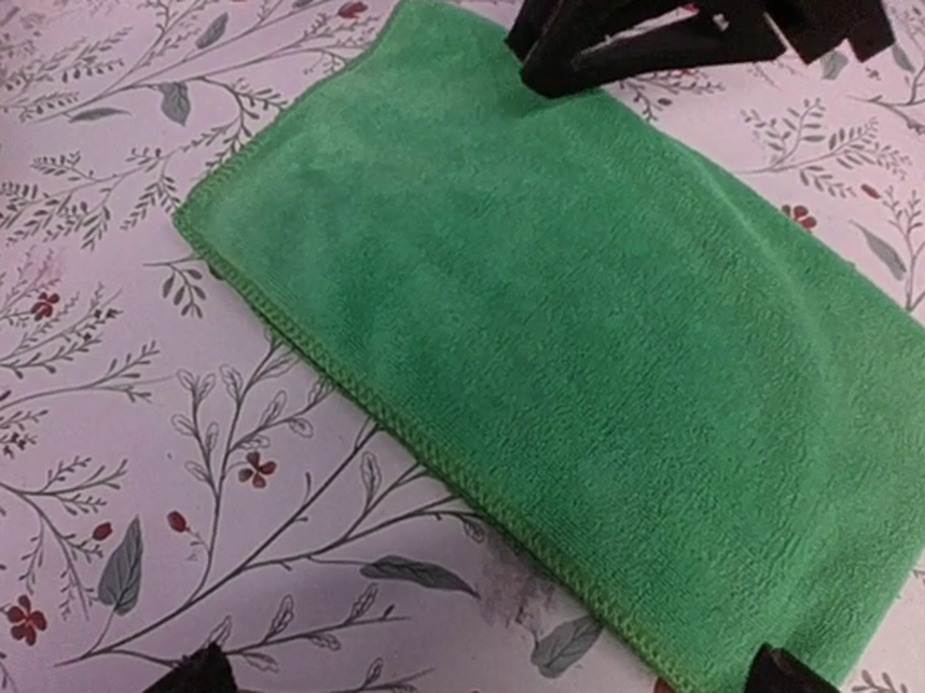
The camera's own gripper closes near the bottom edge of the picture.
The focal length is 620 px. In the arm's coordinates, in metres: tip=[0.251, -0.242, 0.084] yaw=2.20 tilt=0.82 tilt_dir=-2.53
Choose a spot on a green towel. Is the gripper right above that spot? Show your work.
Green towel: pixel (648, 377)
Going straight down, the gripper lands at: (486, 656)
Gap right in the image: about 0.051 m
Gap up in the image: about 0.083 m
Image right, in the arm's axes = (cos(yaw), sin(yaw)) = (cos(2.20), sin(2.20)) = (-0.589, 0.808)
Image up, in the arm's axes = (-sin(yaw), cos(yaw)) = (-0.808, -0.589)
Move = gap right * image right + gap up * image up = 0.051 * (-0.589, 0.808) + 0.083 * (-0.808, -0.589) = (-0.097, -0.008) m
Target = tip + move = (0.251, -0.242) + (-0.097, -0.008) = (0.154, -0.250) m
Distance to move = sqrt((-0.097)^2 + (-0.008)^2) = 0.097 m
Lined up (within 0.02 m)? 0.097 >= 0.02, so no
